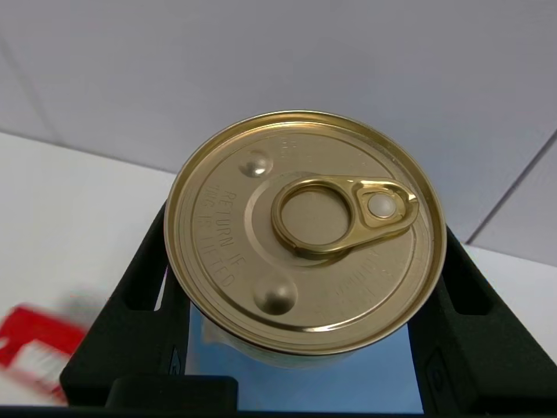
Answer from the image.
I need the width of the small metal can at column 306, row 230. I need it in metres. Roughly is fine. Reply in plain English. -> A gripper closing on the small metal can at column 306, row 230 needs an opening of about 0.07 m.
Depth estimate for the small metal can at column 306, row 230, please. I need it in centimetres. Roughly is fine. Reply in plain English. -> In this image, the depth of the small metal can at column 306, row 230 is roughly 9 cm.
